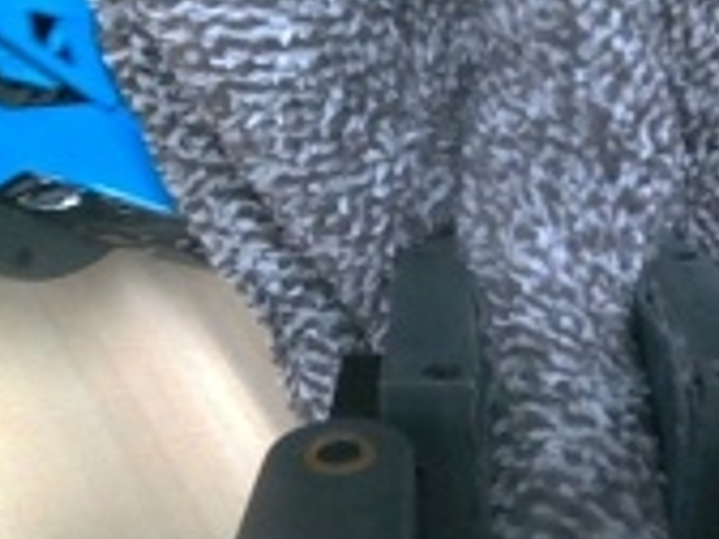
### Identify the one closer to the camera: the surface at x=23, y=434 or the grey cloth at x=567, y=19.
The grey cloth at x=567, y=19

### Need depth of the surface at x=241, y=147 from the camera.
96 millimeters

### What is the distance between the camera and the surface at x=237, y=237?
102 millimeters

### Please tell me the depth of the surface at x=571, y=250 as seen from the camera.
91 millimeters

